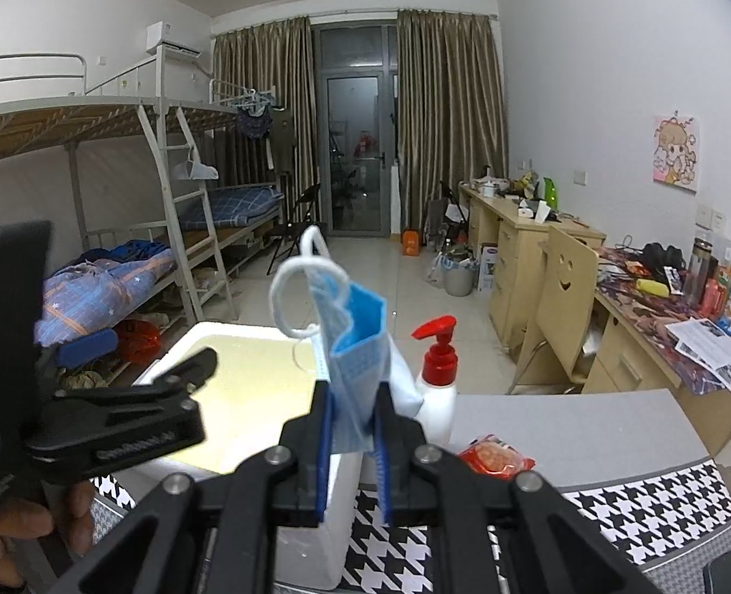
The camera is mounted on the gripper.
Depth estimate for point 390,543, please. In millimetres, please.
Roughly 251 mm from the viewpoint.
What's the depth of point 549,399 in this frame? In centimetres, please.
Estimated at 42.3 cm.
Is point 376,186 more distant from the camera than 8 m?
No.
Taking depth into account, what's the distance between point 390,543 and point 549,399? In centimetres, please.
About 31.4 cm apart.
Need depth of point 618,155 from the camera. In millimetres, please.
I'd estimate 1266 mm.
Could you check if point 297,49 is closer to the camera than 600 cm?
Yes.
